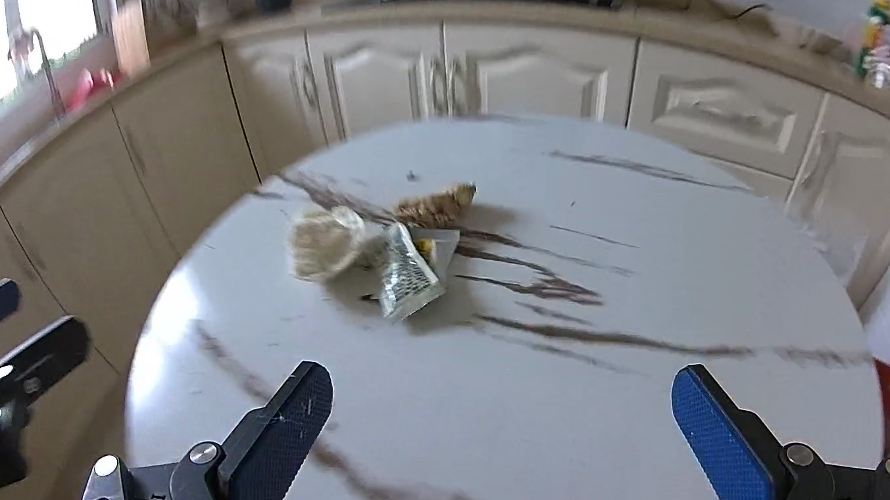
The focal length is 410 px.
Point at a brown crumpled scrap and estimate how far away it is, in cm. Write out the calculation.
Location: (438, 205)
Edge pixels: (400, 221), (473, 199)
Size in the image = sqrt((473 - 400)**2 + (221 - 199)**2) = 76 px
Physical size ~ 5.6 cm
Depth = focal length * physical size / size in the image = 410 * 5.6 / 76 = 30.2 cm
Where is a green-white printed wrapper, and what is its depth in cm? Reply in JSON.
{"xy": [407, 280], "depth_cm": 24.9}
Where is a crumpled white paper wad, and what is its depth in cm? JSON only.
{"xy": [326, 246], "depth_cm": 24.6}
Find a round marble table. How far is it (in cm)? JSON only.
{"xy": [504, 420], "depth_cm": 19.2}
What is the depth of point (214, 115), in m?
0.978
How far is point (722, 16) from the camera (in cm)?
91.2
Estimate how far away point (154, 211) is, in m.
0.845
